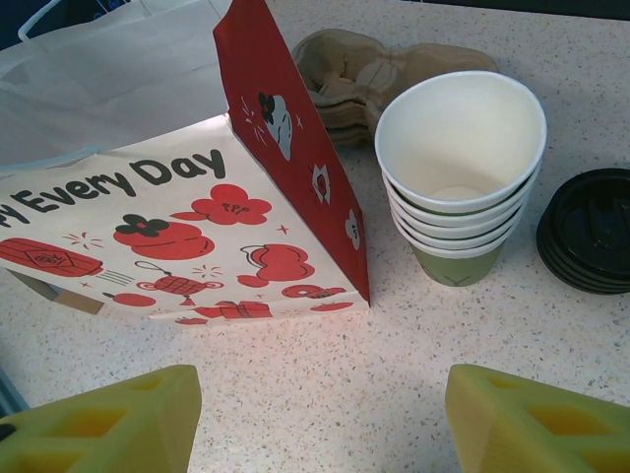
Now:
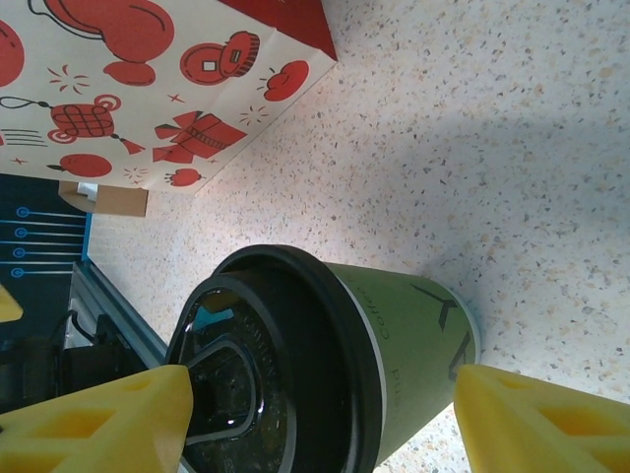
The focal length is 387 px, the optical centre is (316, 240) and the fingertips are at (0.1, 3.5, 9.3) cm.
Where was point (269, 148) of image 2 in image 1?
[286, 335]
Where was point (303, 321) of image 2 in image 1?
out of view
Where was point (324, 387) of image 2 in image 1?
out of view
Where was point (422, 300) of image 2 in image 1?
out of view
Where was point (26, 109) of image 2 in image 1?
[149, 270]
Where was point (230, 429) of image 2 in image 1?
out of view
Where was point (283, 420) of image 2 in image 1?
out of view
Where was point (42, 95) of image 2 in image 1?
[175, 270]
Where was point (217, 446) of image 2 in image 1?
out of view
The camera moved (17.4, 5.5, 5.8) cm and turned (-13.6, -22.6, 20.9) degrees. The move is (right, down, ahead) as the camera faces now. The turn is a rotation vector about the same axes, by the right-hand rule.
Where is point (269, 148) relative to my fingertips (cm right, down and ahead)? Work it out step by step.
Same point in image 1: (286, 335)
Lens distortion: small
With the camera's turn undone = (286, 335) rotated by (13.6, 22.6, -20.9) degrees = (460, 221)
Disparity in x = 460 − 269 = 191 px
Pixels from centre = 460 − 316 = 144 px
Depth = (focal length × move right − pixels from centre × move ahead) / disparity = (387 × 17.4 − 144 × 5.8) / 191 = (6733.8 − 835.2) / 191 = 5898.6 / 191 = 30.9 cm
Right of the camera = (x − centre x) × depth / focal length = (269 − 316) × 30.9 / 387 = -3.8 cm
Down from the camera = (y − centre y) × depth / focal length = (148 − 240) × 30.9 / 387 = -7.3 cm
From the fingertips = (right, down, depth) − fingertips = (-3.8, -7.3, 30.9) − (0.1, 3.5, 9.3) = (-3.9, -10.8, 21.6) cm
Would the fingertips close on that exact spot? no
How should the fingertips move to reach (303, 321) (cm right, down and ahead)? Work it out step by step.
Same point in image 1: out of view, so can't triangulate
Estimated depth ≈ 10.1 cm
Right of the camera = (x − centre x) × depth / focal length = (303 − 316) × 10.1 / 387 = -0.3 cm
Down from the camera = (y − centre y) × depth / focal length = (321 − 240) × 10.1 / 387 = 2.1 cm
From the fingertips = (right, down, depth) − fingertips = (-0.3, 2.1, 10.1) − (0.1, 3.5, 9.3) = (-0.4, -1.4, 0.8) cm
Would the fingertips close on that exact spot? maybe
